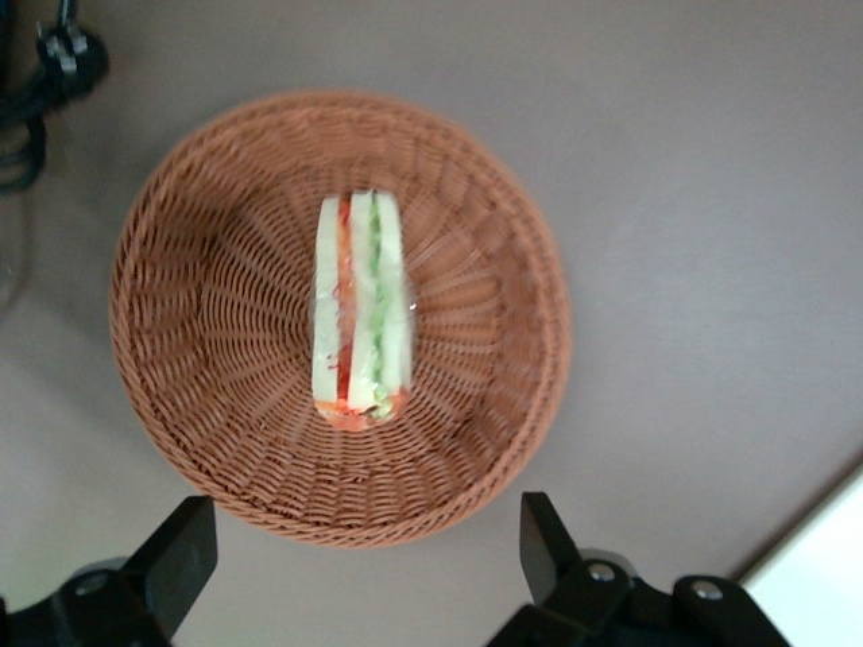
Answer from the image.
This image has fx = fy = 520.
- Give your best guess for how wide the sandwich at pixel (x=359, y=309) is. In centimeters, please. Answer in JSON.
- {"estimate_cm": 5.6}
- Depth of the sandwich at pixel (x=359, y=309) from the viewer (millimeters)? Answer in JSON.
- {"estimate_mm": 292}
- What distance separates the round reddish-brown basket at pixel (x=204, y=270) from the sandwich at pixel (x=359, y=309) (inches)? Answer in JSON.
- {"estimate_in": 5.3}
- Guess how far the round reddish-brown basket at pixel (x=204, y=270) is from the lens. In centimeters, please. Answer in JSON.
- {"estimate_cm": 35.5}
